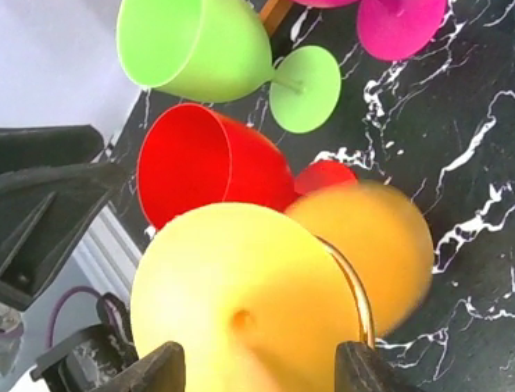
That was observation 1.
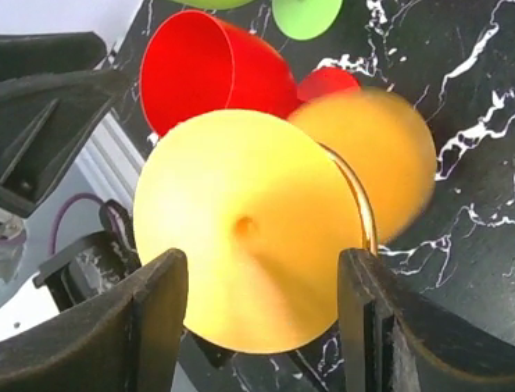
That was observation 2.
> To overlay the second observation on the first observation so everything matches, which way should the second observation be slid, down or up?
down
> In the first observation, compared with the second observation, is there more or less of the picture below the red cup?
less
